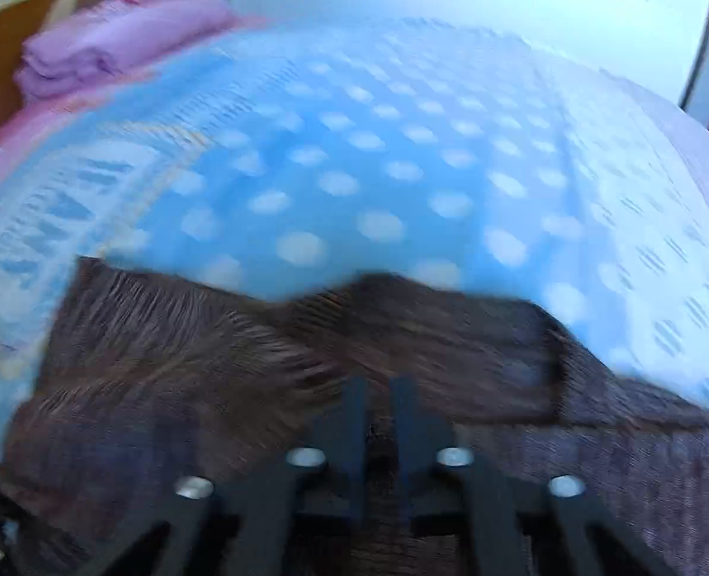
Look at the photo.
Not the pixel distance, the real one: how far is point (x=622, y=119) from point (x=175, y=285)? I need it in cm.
65.6 cm
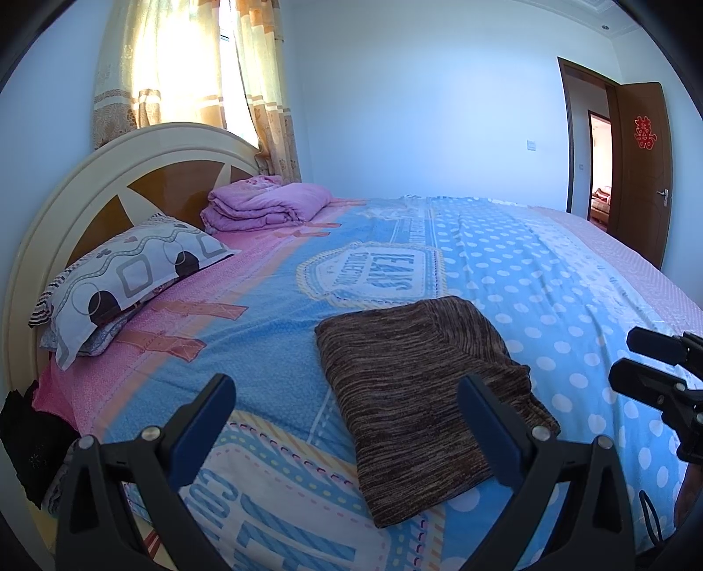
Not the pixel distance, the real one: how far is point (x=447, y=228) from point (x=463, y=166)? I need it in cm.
159.4 cm
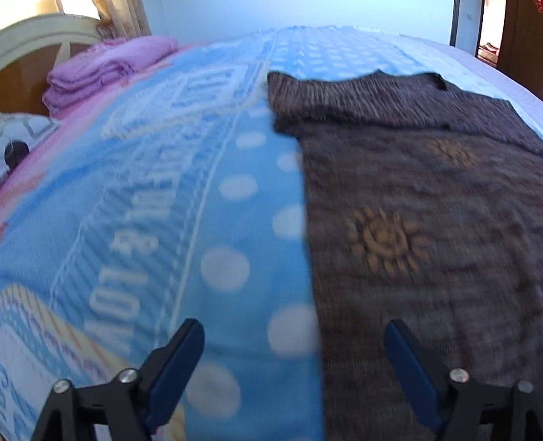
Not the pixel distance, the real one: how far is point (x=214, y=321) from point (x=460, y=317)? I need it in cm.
13.9 cm
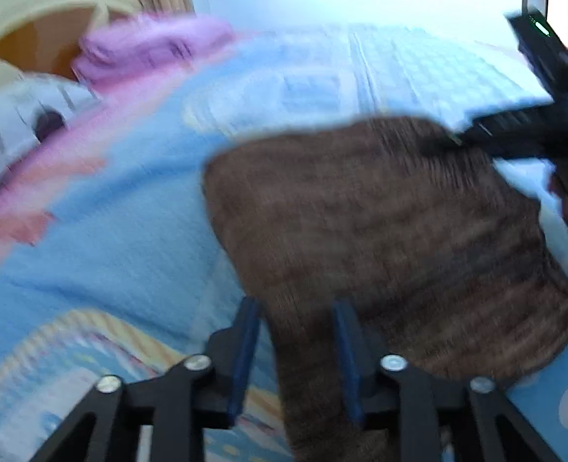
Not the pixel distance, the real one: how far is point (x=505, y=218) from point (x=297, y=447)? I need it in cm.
19.2 cm
